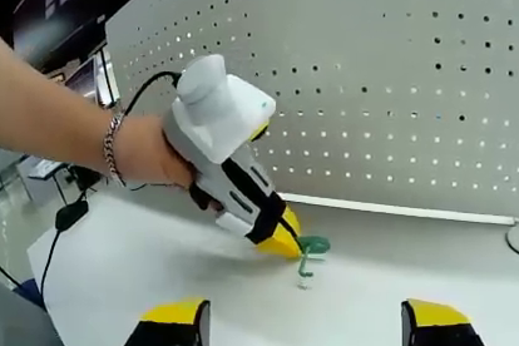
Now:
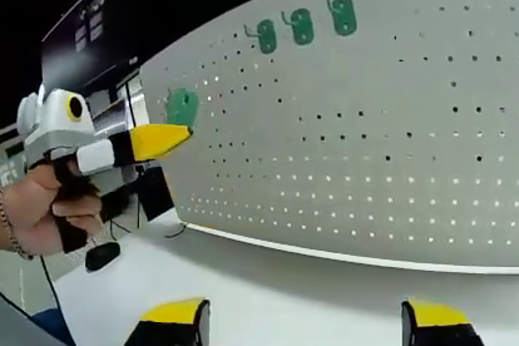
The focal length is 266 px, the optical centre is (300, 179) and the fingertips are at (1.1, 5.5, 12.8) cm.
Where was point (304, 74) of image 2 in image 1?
[260, 13]
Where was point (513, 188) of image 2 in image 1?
[486, 130]
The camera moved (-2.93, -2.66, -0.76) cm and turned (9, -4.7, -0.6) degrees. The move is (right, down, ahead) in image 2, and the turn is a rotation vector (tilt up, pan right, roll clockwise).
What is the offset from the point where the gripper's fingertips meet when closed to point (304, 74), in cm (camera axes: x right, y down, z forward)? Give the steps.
In image 1: (260, 13)
Lens distortion: too large to triangulate
Estimated depth ≈ 29.5 cm
Right of the camera ≈ 0.4 cm
Down from the camera ≈ -12.3 cm
From the fingertips = (right, down, depth) − fingertips = (0.4, -12.3, 29.5) − (1.1, 5.5, 12.8) = (-0.7, -17.8, 16.7) cm
If I closed now, would that point be between the fingertips? no
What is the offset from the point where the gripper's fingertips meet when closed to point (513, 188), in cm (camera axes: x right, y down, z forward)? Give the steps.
In image 1: (486, 130)
Lens distortion: too large to triangulate
Estimated depth ≈ 22.1 cm
Right of the camera ≈ 23.1 cm
Down from the camera ≈ 1.0 cm
From the fingertips = (right, down, depth) − fingertips = (23.1, 1.0, 22.1) − (1.1, 5.5, 12.8) = (22.0, -4.5, 9.3) cm
If I closed now, would that point be between the fingertips? no
